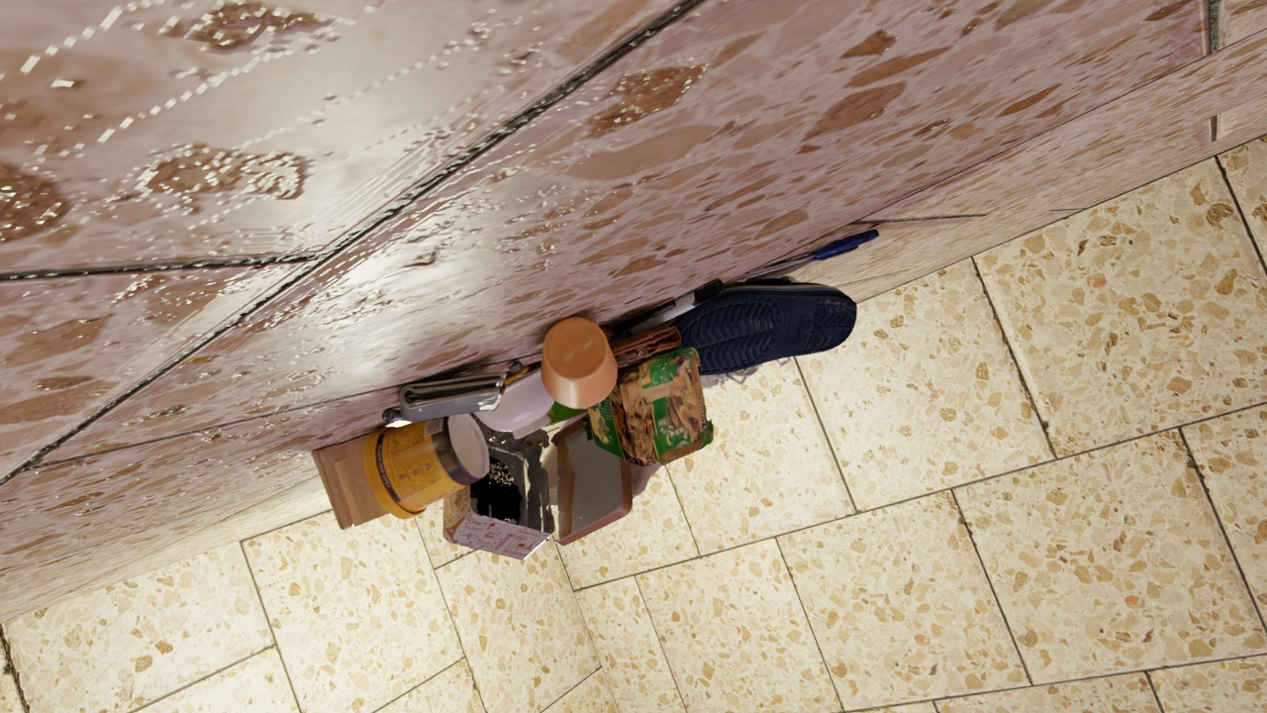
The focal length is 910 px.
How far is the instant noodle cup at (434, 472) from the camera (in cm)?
112.0
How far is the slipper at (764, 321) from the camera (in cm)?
110.0
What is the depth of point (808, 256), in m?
1.02
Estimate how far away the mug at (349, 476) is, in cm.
114.7
